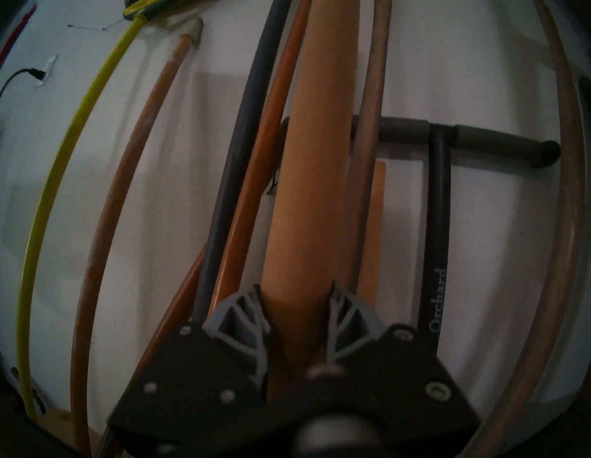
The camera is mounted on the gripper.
How far does the camera sit from the plain thick wooden stick located at (308, 186)? 0.097 meters.
Determine the additional camera distance of point (75, 156) over point (280, 113). 0.155 meters.
More than 0.23 meters between the camera and point (316, 307)? No.
